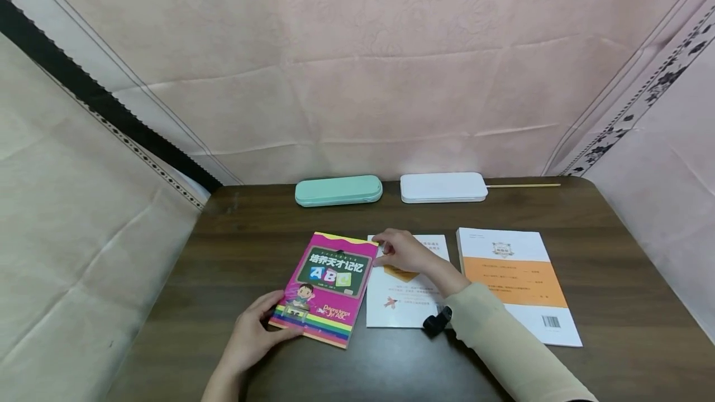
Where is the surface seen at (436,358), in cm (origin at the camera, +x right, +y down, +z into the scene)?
(13.0, 29.5, 44.8)

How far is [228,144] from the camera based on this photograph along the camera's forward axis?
59.2 cm

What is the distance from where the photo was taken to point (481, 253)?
21.39 inches

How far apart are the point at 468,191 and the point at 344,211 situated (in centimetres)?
31.0

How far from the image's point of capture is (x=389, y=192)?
2.288 feet

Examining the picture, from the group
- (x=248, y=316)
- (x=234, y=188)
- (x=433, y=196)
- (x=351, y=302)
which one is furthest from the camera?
(x=234, y=188)

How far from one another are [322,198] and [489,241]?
38.9cm

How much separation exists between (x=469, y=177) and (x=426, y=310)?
1.225ft

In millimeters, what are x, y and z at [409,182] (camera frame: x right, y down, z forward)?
(127, -52, 679)

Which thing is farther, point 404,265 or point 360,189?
point 360,189

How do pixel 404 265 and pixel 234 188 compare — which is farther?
pixel 234 188

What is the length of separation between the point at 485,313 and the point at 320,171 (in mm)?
494

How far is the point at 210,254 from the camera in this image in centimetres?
60.3

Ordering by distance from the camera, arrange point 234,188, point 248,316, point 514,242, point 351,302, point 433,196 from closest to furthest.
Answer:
point 248,316 → point 351,302 → point 514,242 → point 433,196 → point 234,188

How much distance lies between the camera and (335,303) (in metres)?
0.502

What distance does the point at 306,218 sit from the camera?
658 millimetres

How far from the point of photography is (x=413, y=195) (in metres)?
0.653

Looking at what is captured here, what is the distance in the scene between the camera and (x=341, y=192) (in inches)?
25.22

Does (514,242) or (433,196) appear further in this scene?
(433,196)

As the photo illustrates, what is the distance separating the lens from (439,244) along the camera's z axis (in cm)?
57.4

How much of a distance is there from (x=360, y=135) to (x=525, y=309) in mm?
487

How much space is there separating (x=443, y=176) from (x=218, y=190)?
62.3cm

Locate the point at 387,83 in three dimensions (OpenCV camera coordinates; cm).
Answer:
(4.8, -22.8, 46.4)
